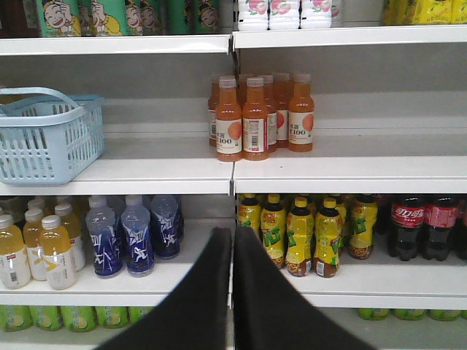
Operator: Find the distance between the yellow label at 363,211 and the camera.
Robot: 93.6 cm
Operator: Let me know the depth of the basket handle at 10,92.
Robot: 70.6 cm
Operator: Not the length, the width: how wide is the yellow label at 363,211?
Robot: 5.2 cm
